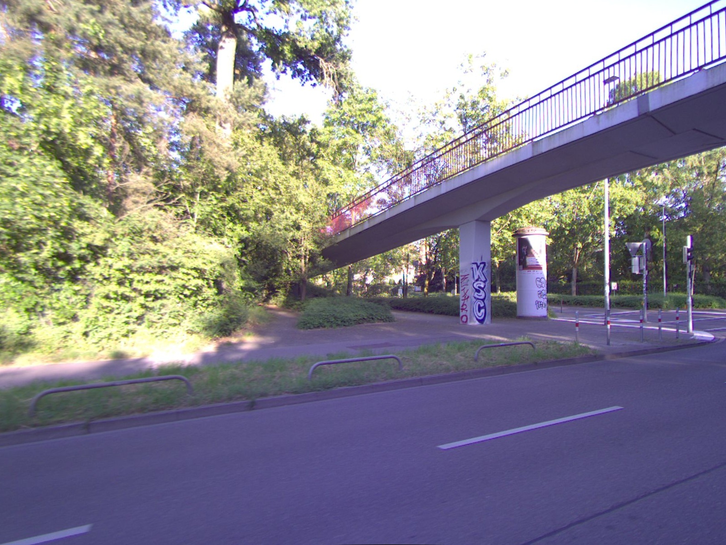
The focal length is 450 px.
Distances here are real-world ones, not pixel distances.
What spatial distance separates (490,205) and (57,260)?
12811 millimetres

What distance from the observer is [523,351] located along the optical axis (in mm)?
9789

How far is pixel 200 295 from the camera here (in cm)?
1311

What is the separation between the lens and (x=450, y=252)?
31009mm

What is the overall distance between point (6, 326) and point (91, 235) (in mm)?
2618

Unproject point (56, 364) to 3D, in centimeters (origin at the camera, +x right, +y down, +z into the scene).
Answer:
(-593, 172, 909)

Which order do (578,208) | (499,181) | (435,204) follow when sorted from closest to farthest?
(499,181)
(435,204)
(578,208)

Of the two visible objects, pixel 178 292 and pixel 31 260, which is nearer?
pixel 31 260

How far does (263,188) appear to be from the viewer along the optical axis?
17868 millimetres

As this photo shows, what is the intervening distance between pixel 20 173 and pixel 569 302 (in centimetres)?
3513

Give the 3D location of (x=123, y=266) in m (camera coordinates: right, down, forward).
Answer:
(-5.59, -0.13, 10.89)

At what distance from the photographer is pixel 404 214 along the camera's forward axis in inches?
756

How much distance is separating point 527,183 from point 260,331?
31.6 feet

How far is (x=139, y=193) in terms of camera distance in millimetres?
12671

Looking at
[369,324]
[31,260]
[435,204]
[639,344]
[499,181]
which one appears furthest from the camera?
[435,204]

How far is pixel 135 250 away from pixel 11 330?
9.59ft

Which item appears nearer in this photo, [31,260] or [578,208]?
[31,260]

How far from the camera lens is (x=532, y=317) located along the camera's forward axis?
19.1m

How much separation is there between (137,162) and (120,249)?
10.1 ft

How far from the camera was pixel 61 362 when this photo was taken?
9.27 metres

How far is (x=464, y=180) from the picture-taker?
14732 millimetres

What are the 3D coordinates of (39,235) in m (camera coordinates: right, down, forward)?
(-6.39, -0.71, 9.30)

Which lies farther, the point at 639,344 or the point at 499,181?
the point at 499,181
